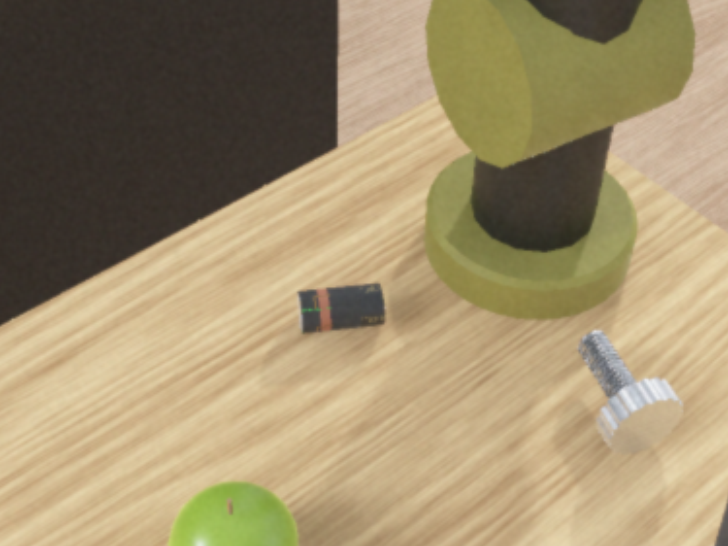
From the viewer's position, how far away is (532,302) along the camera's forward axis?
0.752 meters

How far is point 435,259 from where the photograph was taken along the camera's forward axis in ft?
2.568

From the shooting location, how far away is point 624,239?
770 mm

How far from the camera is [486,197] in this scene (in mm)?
755

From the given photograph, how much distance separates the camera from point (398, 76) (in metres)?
1.990
